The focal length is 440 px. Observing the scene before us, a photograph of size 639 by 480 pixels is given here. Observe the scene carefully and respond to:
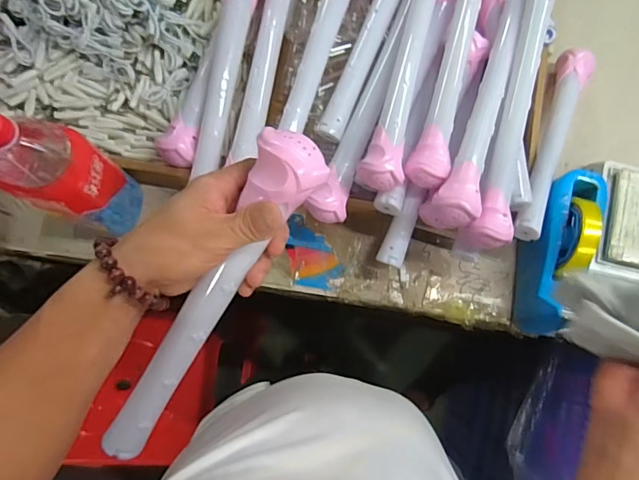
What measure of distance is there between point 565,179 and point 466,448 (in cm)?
74.1

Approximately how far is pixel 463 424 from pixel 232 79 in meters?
0.922

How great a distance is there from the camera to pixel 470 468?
94.8 cm

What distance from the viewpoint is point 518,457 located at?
2.075 ft

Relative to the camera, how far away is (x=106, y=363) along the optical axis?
321 millimetres

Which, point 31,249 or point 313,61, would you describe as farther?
point 31,249

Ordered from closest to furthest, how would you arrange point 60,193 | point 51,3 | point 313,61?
point 60,193
point 313,61
point 51,3

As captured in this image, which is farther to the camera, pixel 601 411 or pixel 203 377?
pixel 203 377

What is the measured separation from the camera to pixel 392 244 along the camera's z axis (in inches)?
21.56

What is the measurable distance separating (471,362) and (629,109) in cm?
69.4

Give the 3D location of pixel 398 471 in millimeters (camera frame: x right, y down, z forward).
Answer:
(54, 159, 286)

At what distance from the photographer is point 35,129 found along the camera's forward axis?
50.5 centimetres

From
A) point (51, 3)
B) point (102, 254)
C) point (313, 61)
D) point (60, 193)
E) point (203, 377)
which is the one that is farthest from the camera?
point (203, 377)

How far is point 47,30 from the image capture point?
0.651 meters

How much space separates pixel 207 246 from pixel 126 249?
5.1 centimetres

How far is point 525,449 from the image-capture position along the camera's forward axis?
647mm

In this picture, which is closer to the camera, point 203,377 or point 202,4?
point 202,4

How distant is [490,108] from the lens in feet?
1.697

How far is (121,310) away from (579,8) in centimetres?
77.1

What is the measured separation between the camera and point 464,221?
475 mm

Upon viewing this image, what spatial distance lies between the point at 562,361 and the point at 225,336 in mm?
758

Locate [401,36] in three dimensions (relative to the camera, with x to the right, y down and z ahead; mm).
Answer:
(101, -238, 546)

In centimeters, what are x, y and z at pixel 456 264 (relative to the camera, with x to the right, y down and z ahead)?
(19.5, 3.6, 60.6)
